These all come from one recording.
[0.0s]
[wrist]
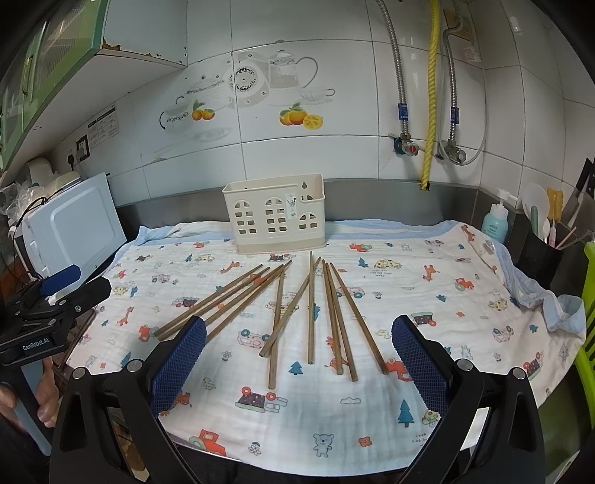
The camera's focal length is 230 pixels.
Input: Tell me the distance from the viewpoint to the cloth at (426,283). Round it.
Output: Around 35 cm
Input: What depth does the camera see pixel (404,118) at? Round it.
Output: Around 40 cm
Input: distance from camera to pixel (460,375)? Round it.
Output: Around 6 cm
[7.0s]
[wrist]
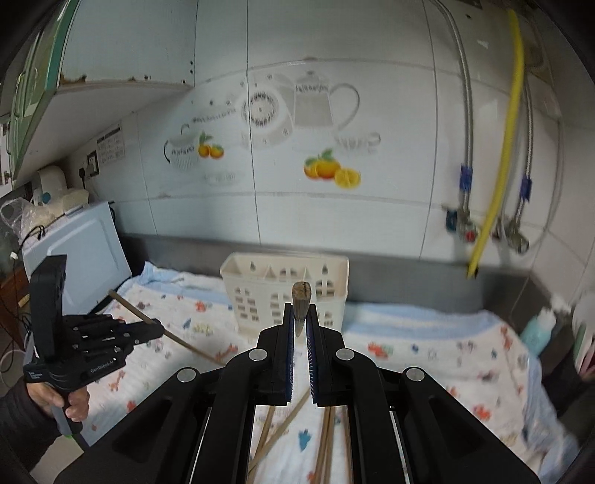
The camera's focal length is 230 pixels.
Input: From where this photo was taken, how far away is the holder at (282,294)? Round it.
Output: Around 33 cm
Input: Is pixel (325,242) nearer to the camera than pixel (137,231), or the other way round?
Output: Pixel (325,242)
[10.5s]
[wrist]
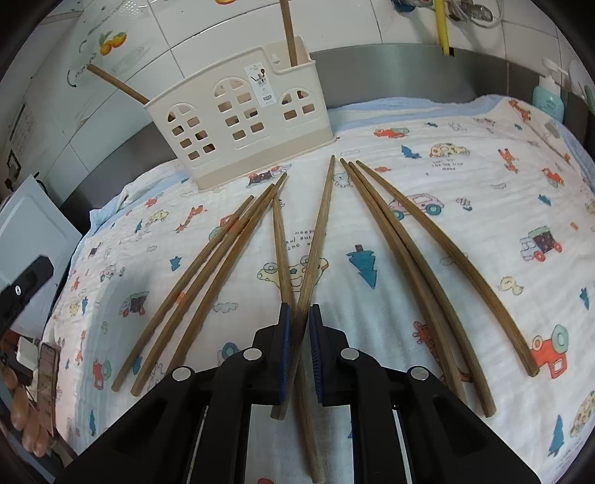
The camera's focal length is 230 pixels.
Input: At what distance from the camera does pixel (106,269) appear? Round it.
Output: Around 25 cm
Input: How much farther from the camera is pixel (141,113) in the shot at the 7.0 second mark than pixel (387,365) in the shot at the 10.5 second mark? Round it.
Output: 29 cm
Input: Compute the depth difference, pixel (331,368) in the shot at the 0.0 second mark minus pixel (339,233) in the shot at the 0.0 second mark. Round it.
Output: Around -28 cm
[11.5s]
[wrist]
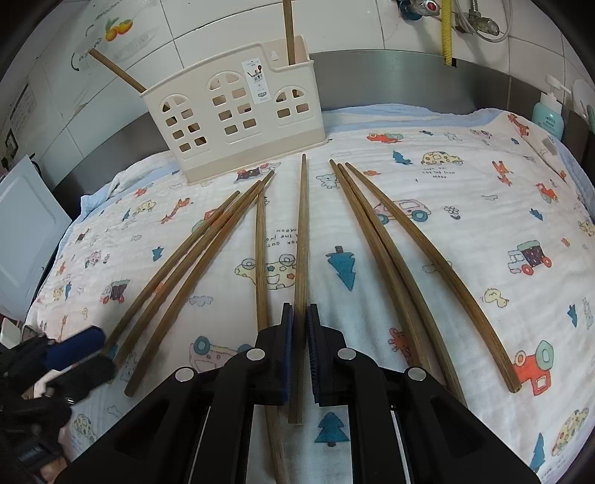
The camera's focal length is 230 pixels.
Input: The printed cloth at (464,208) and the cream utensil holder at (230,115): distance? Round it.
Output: Around 25 cm
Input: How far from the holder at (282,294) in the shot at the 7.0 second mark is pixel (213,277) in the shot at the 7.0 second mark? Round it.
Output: Around 26 cm
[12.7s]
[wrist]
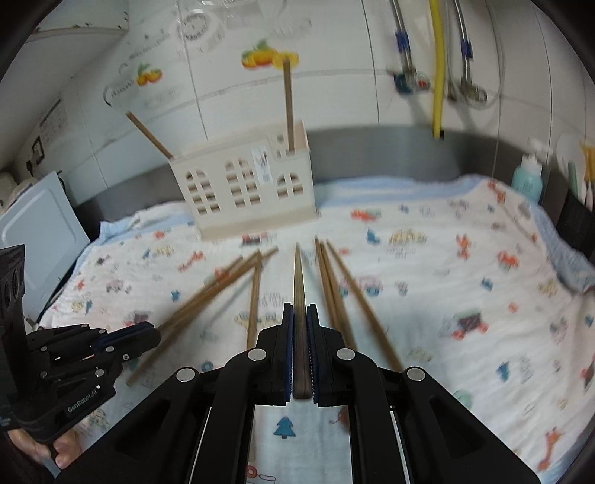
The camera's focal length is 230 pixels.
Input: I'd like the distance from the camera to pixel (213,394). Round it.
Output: Around 6 cm
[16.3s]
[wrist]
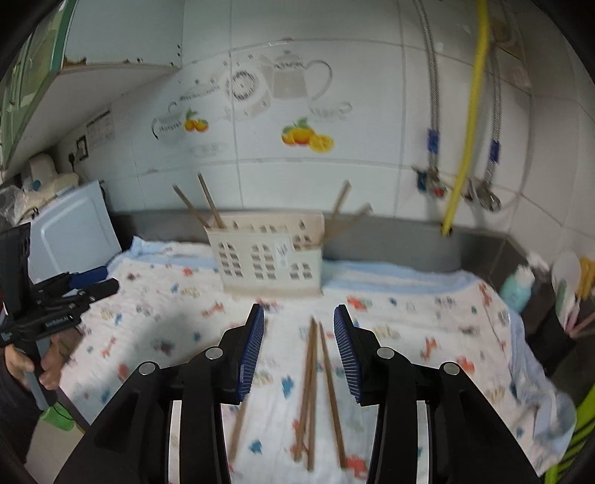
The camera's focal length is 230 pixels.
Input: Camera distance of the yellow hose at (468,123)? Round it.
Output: Around 27 cm
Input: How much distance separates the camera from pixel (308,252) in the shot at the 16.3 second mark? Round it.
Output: Around 37 cm
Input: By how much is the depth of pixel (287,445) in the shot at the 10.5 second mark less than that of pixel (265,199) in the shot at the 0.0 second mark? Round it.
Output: 33 cm
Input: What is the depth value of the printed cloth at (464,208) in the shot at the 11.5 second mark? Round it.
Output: Around 15 cm
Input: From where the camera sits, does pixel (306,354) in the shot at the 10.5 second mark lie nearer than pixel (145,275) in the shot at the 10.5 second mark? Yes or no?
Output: Yes
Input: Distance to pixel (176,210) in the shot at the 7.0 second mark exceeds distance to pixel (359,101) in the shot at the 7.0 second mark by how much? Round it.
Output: Around 20 cm
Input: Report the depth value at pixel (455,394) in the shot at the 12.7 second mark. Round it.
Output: Around 12 cm
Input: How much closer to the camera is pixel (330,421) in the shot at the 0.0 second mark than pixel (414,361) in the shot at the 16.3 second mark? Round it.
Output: 10 cm
